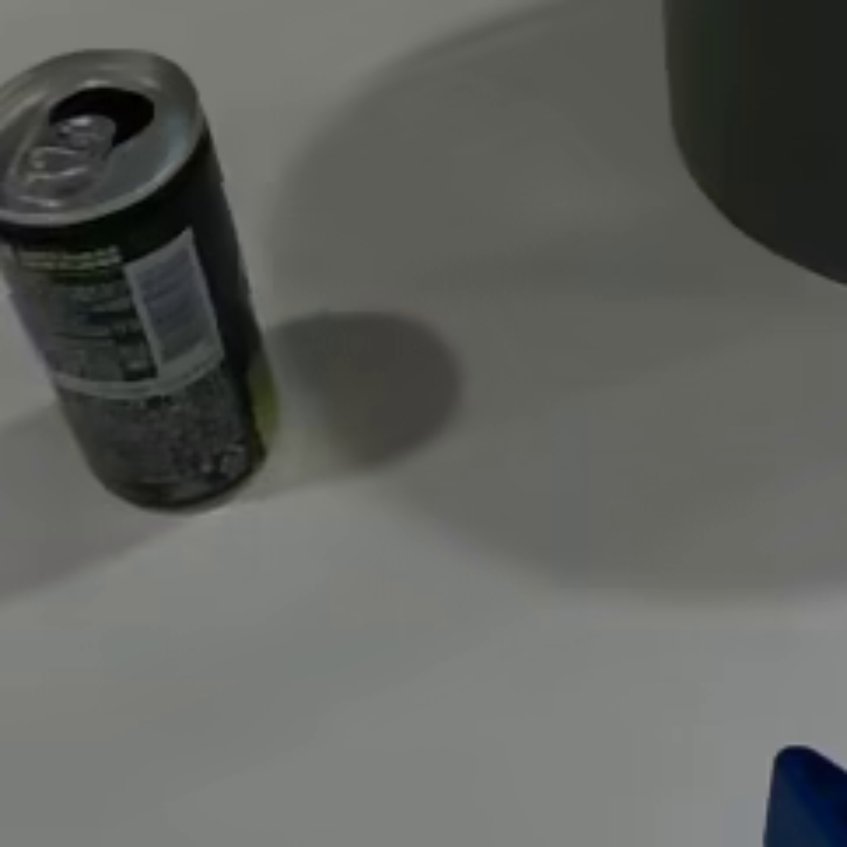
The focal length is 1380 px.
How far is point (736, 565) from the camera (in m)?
0.315
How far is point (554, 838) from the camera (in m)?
0.283
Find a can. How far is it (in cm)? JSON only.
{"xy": [124, 281], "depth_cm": 28.1}
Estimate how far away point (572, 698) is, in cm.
30.1
